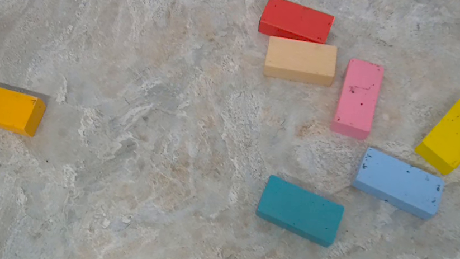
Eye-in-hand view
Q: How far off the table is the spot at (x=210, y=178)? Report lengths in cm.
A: 0 cm
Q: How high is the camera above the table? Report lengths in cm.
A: 29 cm
